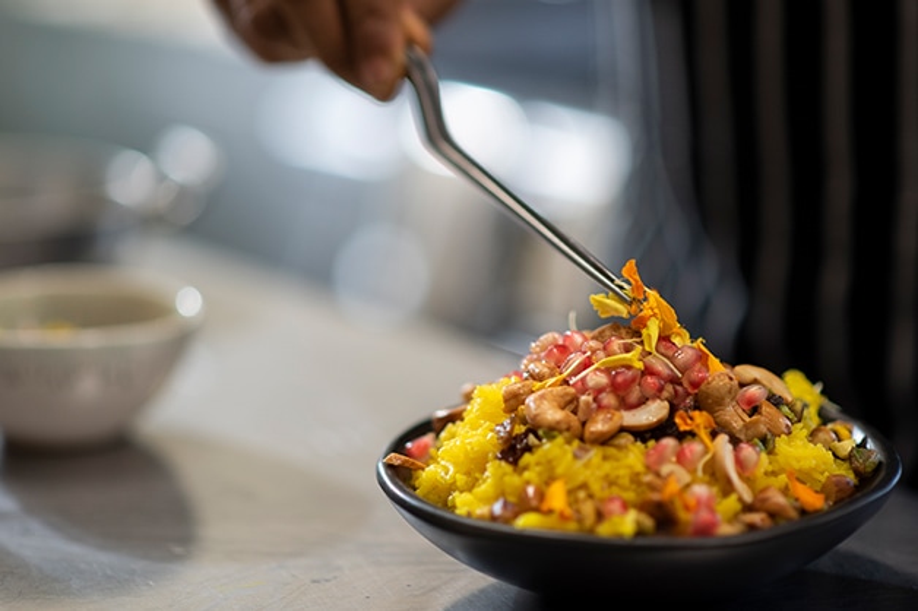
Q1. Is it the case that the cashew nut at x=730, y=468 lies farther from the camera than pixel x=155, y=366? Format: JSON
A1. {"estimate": false}

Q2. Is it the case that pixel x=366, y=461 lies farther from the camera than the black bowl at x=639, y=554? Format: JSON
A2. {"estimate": true}

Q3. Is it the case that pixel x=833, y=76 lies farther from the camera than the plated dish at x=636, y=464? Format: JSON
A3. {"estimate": true}

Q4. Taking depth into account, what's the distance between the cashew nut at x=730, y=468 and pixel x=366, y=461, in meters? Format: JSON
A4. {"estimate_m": 0.282}

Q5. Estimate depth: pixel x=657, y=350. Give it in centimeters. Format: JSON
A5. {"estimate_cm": 67.5}

